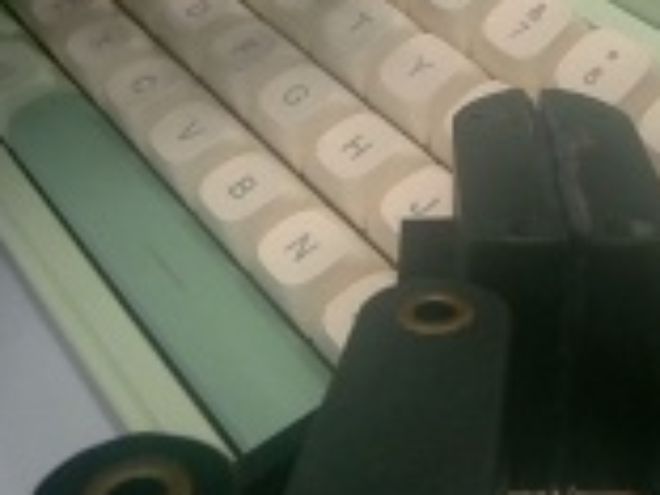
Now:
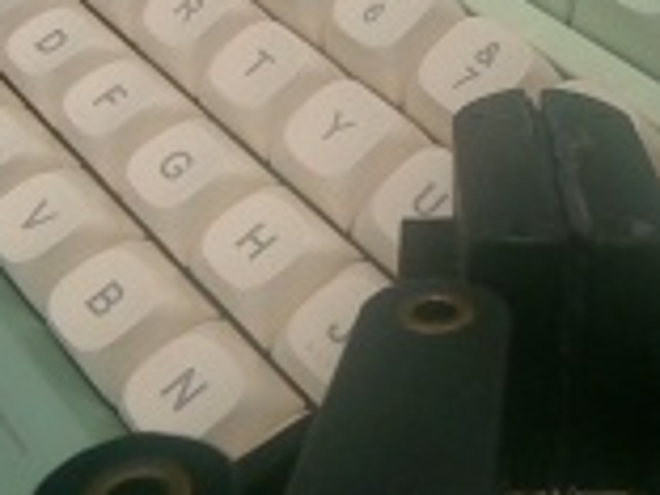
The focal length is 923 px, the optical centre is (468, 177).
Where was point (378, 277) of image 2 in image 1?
[449, 173]
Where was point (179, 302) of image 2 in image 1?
[294, 192]
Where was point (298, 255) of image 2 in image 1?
[388, 156]
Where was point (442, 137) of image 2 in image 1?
[499, 75]
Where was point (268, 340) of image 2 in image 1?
[365, 220]
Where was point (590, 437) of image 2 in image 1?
on the gripper
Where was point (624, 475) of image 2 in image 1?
on the gripper
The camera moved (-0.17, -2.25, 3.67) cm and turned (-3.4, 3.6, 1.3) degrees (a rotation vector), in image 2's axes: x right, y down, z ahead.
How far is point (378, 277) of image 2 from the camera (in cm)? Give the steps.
In image 1: (449, 173)
Lens distortion: small
With the camera's turn undone = (449, 173) rotated by (3.4, -3.6, -1.3) degrees = (390, 119)
Shift in y = 119 - 277 = -158 px
Pixels from centre = 119 - 177 = -58 px
Depth = (focal length * move down - pixels from centre * move ahead) / shift = (923 * (-2.25) - (-58) * 3.67) / (-158) = (-2076.75 - (-212.86)) / (-158) = -1863.89 / (-158) = 11.8 cm
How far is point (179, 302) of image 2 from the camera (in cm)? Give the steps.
In image 1: (294, 192)
Lens distortion: small
With the camera's turn undone = (294, 192) rotated by (3.4, -3.6, -1.3) degrees = (233, 142)
Shift in y = 142 - 302 = -160 px
Pixels from centre = 142 - 177 = -35 px
Depth = (focal length * move down - pixels from centre * move ahead) / shift = (923 * (-2.25) - (-35) * 3.67) / (-160) = (-2076.75 - (-128.45)) / (-160) = -1948.3 / (-160) = 12.2 cm
